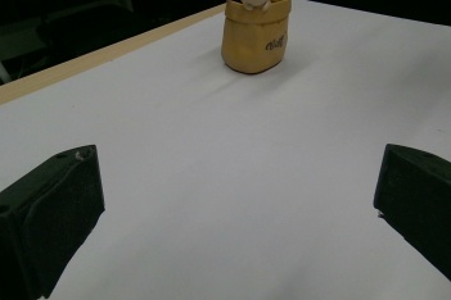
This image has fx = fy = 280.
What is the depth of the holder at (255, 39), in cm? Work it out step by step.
Physical span ≈ 7.5 cm
Edge pixels: (224, 32), (286, 39)
Apparent span = sqrt((286 - 224)^2 + (39 - 32)^2) = 62 px
Distance = focal length * physical span / apparent span = 280 * 7.5 / 62 = 33.9 cm
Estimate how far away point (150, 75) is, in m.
0.35
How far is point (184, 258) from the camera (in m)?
0.17
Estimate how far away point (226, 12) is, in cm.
31.3
